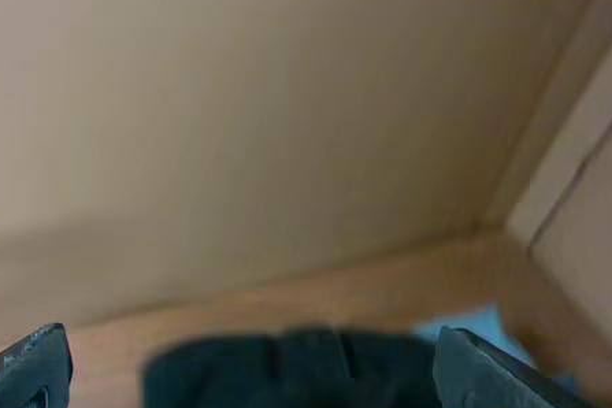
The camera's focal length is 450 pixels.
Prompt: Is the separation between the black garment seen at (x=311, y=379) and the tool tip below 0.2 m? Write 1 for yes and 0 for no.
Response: 0

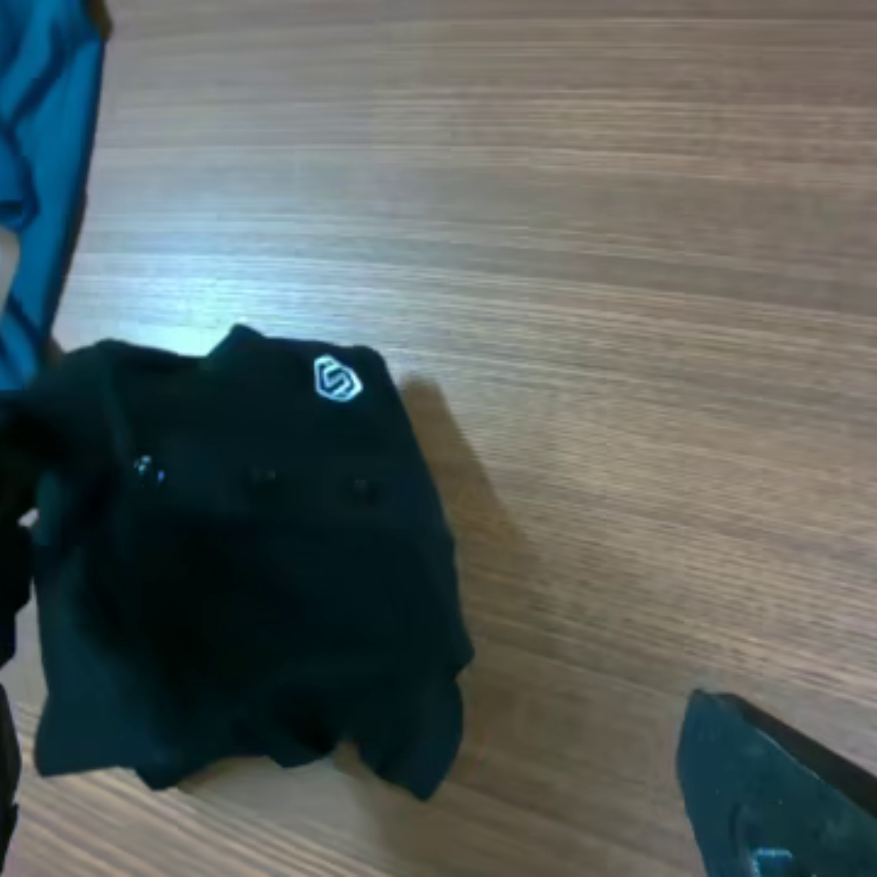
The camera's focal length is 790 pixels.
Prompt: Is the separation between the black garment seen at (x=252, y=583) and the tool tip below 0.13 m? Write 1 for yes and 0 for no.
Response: 0

